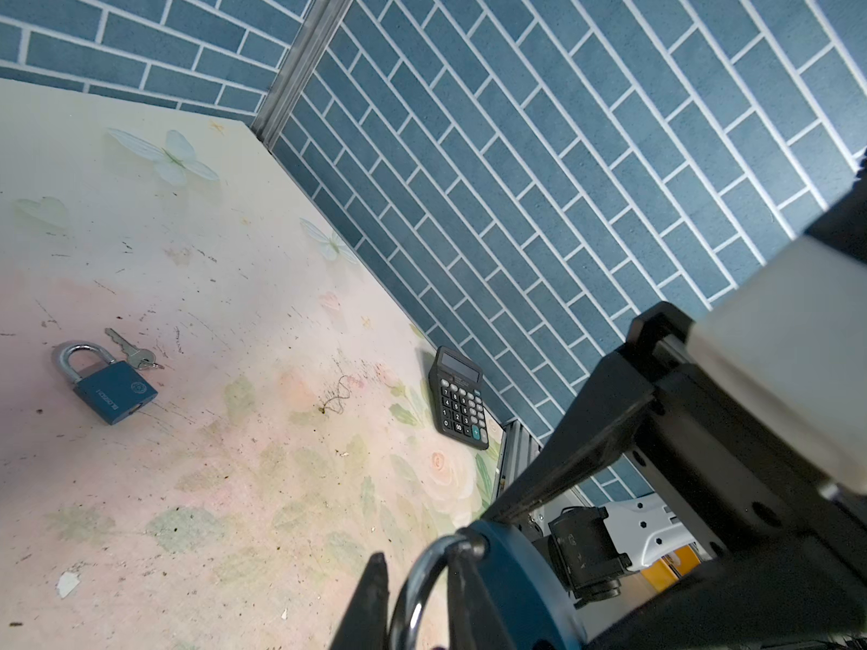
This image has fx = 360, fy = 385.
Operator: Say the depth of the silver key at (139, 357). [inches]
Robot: 12.1 in.
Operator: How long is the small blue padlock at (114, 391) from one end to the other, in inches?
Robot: 2.8 in.
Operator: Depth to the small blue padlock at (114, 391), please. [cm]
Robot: 27.0 cm.
